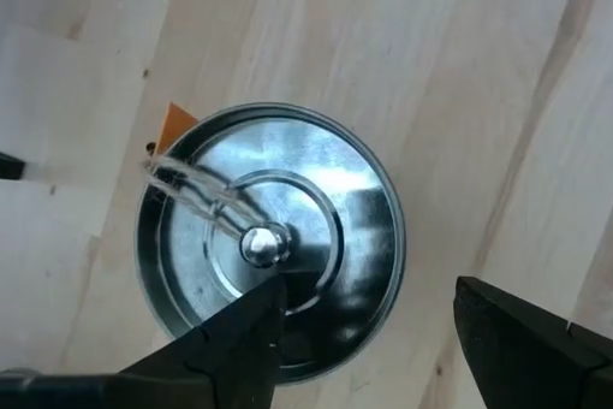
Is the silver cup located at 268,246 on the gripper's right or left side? The silver cup located at 268,246? left.
